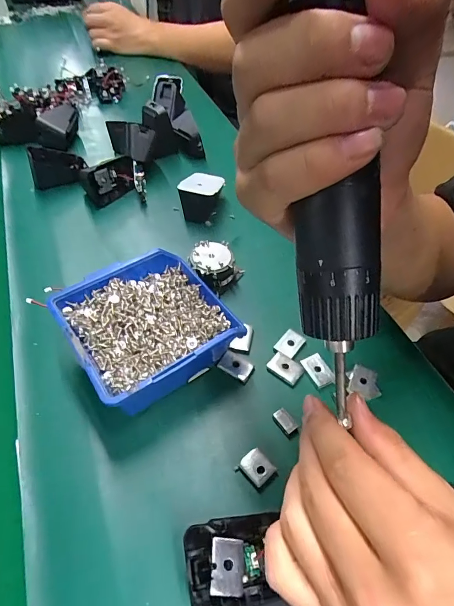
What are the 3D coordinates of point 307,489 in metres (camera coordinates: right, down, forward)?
(0.037, 0.085, 0.170)

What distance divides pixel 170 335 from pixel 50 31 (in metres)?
0.922

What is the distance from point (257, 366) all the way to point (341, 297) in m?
0.190

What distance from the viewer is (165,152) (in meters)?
0.524

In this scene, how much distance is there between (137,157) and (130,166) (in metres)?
0.023

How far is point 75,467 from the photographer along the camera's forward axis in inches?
10.63

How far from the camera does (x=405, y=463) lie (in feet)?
0.558

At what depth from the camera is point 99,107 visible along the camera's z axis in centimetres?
62.0

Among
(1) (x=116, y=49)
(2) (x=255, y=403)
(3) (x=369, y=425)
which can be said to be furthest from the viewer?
(1) (x=116, y=49)

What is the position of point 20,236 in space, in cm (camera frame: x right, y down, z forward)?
(-22.9, -7.4, 41.4)

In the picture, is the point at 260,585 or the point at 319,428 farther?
the point at 260,585

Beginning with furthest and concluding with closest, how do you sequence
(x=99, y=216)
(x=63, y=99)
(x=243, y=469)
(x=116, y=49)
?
(x=116, y=49), (x=63, y=99), (x=99, y=216), (x=243, y=469)

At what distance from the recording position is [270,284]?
1.279 ft

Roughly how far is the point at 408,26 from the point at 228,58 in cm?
75.8

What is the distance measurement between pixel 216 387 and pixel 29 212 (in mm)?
317

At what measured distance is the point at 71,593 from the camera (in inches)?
8.74

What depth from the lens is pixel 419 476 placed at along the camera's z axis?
16.8 centimetres

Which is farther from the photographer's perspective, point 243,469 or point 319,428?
point 243,469

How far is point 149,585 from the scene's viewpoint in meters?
0.231

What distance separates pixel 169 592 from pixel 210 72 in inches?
31.61

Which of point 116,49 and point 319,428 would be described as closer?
point 319,428

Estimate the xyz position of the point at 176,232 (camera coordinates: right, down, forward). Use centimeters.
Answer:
(-6.0, -8.3, 43.7)

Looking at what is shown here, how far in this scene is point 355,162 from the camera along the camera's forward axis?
126 mm
